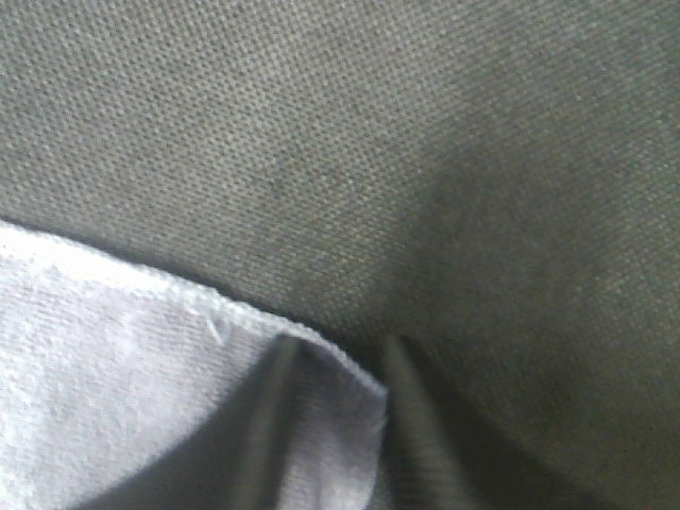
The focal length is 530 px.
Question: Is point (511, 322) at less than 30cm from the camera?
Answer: Yes.

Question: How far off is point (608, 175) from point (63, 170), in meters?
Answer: Approximately 0.124m.

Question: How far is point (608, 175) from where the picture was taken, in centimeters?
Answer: Approximately 12.8cm.

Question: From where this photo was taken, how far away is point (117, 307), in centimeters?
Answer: Approximately 11.7cm.

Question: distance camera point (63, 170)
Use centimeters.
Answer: Approximately 11.6cm.

